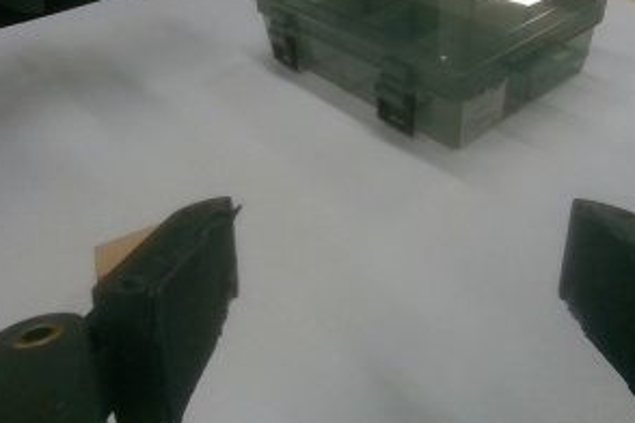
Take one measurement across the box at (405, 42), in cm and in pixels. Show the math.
Actual size ~ 20.9 cm
Opposite edges: (261, 10), (564, 79)
Size in the image = sqrt((564 - 261)**2 + (79 - 10)**2) = 311 px
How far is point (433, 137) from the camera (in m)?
0.262
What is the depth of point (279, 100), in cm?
31.2
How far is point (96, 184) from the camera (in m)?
0.260
